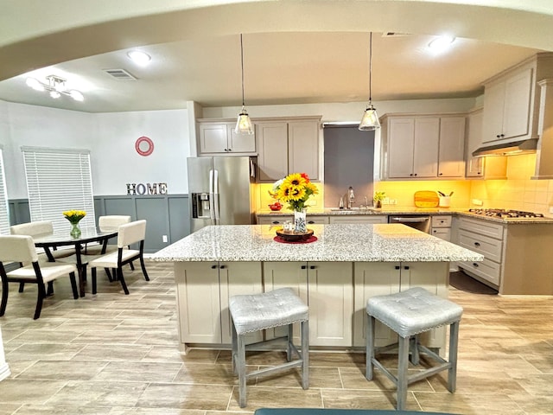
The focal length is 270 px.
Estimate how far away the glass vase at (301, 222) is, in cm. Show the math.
Endpoints: (303, 209), (303, 232)
True span ~ 19.6 cm
Span in the image = 232 - 209 = 23 px
Depth = focal length * true span / span in the image = 270 * 19.6 / 23 = 230.1 cm
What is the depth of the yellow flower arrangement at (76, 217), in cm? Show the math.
Endpoints: (62, 214), (86, 214)
True span ~ 30.2 cm
Span in the image = 86 - 62 = 24 px
Depth = focal length * true span / span in the image = 270 * 30.2 / 24 = 339.8 cm
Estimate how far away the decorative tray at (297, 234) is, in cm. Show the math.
Endpoints: (275, 234), (313, 235)
True span ~ 30.4 cm
Span in the image = sqrt((313 - 275)**2 + (235 - 234)**2) = 38 px
Depth = focal length * true span / span in the image = 270 * 30.4 / 38 = 216.0 cm
